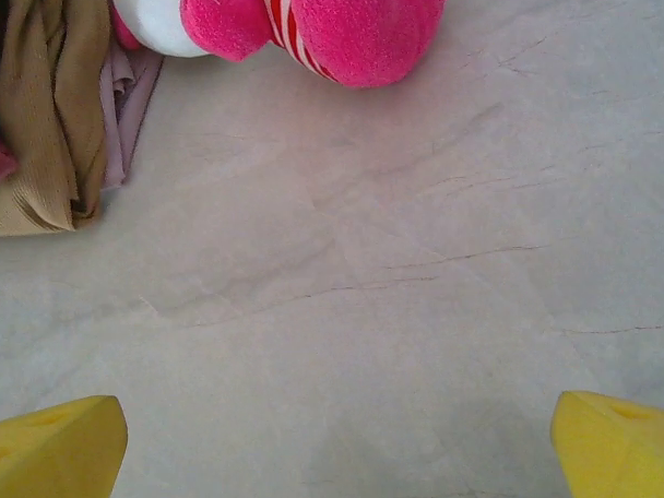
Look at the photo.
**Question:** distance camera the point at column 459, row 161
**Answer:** Around 18.7 centimeters.

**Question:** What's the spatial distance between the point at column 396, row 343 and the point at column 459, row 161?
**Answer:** Around 8.4 centimeters.

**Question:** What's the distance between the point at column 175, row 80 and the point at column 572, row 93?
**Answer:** Around 22.0 centimeters.

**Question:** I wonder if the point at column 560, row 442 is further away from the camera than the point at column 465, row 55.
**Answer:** No.

